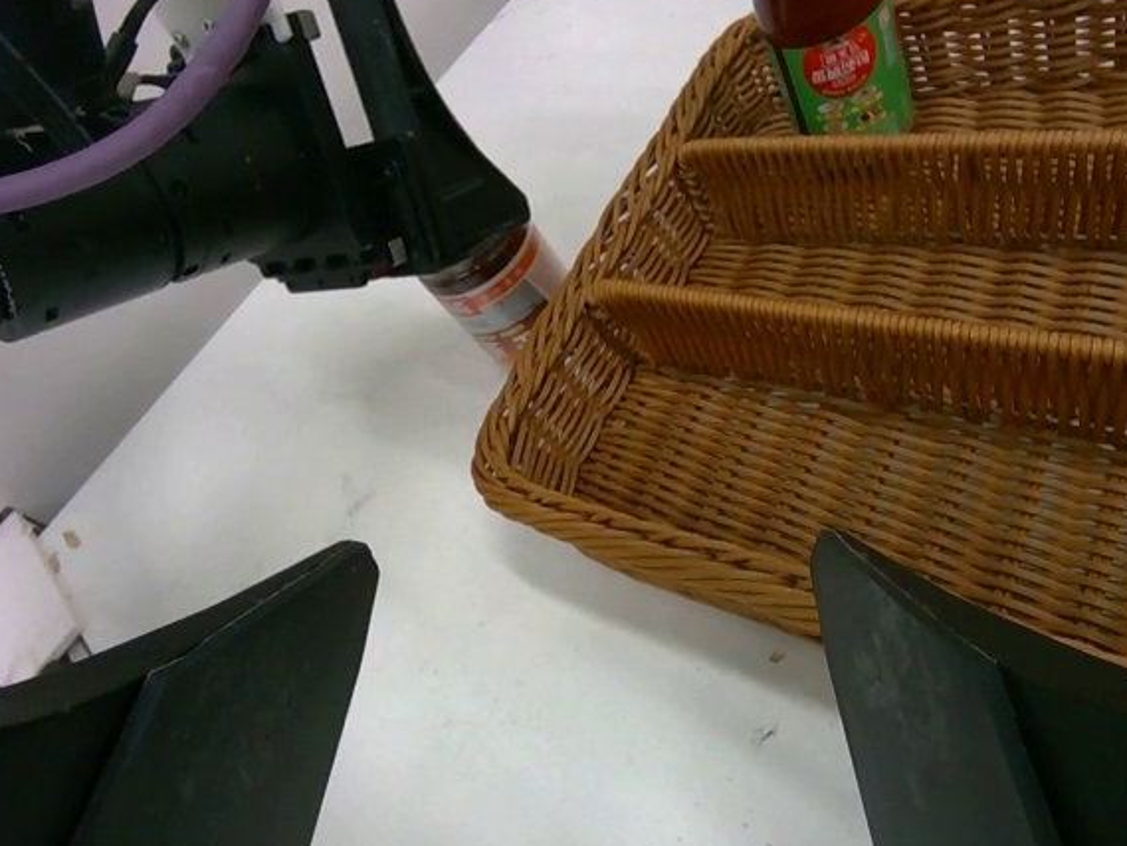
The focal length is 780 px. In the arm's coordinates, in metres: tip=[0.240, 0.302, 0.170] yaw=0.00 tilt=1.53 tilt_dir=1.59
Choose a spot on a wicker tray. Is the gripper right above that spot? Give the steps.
Wicker tray: at (696, 480)
Spot straight below the gripper: (804, 758)
Gap right in the image ~ -0.026 m
Gap up in the image ~ 0.113 m
Image right, in the arm's axes = (cos(yaw), sin(yaw)) = (cos(0.00), sin(0.00)) = (1.000, 0.000)
Image up, in the arm's axes = (-sin(yaw), cos(yaw)) = (0.000, 1.000)
Move = gap right * image right + gap up * image up = -0.026 * (1.000, 0.000) + 0.113 * (0.000, 1.000) = (-0.026, 0.113) m
Target = tip + move = (0.240, 0.302) + (-0.026, 0.113) = (0.214, 0.415) m
Distance to move = sqrt((-0.026)**2 + 0.113**2) = 0.116 m
Lined up (within 0.02 m)? 0.116 >= 0.02, so no
